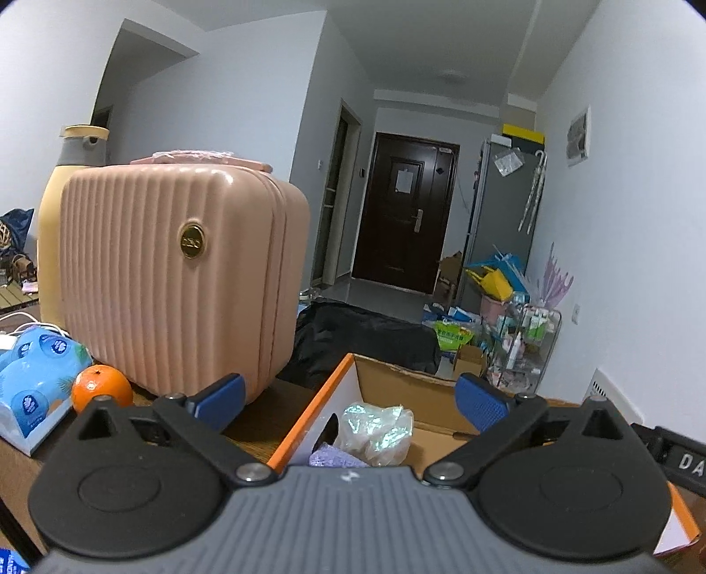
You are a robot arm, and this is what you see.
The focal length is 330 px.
- i need the depth for the open cardboard box at x=308, y=417
I need it in meters.
= 0.22
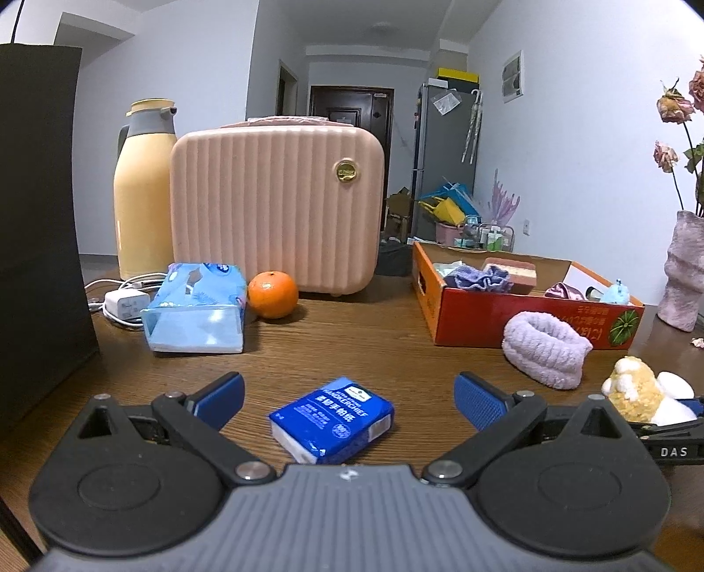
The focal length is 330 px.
- i need the depth for the light blue tissue pack at x=196, y=302
I need it in meters.
= 0.29
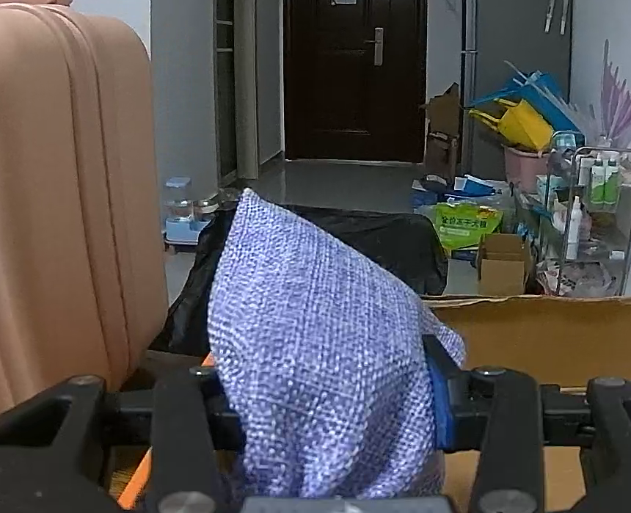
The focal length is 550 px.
- i need the depth for the woven lavender pouch at x=323, y=354
I need it in meters.
= 0.11
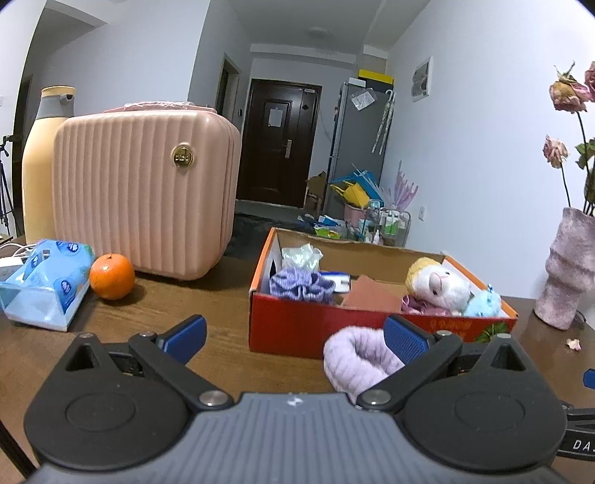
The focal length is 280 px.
- i need the depth for the crinkled plastic bag at x=301, y=255
I need it in meters.
= 0.41
